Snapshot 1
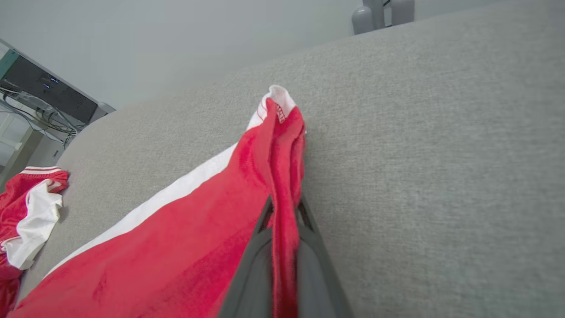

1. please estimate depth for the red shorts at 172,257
6.0 in
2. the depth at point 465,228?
4.1 in
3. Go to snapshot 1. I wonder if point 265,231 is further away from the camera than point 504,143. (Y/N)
N
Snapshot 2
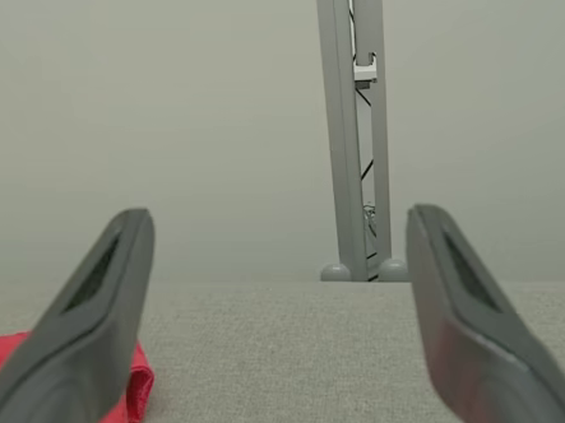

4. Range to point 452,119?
27.8 in
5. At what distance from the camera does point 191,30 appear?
27.7 in
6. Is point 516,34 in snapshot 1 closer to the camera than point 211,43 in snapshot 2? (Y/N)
Y
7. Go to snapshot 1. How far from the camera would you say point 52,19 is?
22.1 in
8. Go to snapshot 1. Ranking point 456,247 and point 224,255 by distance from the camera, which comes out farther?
point 224,255
